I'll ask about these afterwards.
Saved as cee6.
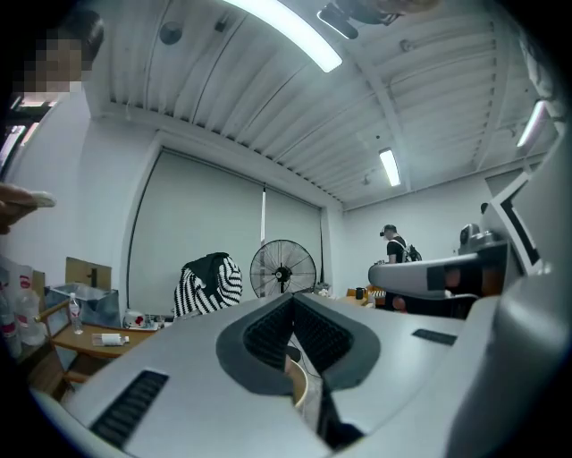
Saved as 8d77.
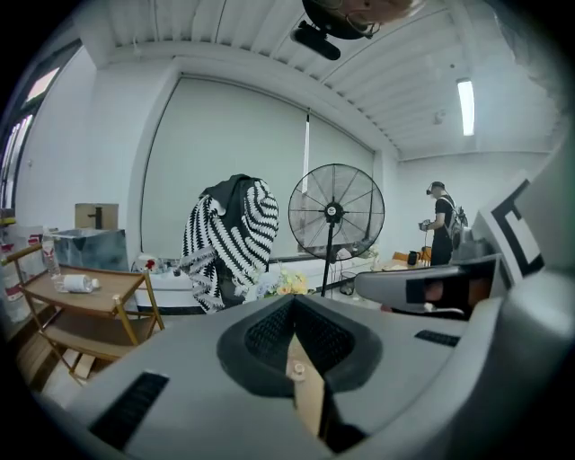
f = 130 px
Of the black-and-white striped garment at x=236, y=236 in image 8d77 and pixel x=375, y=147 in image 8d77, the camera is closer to the black-and-white striped garment at x=236, y=236 in image 8d77.
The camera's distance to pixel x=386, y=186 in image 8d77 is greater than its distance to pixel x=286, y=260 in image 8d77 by 1.9 ft.
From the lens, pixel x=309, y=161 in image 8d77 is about 5.3 ft away.
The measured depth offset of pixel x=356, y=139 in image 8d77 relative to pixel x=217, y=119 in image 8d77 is 3.1 ft.
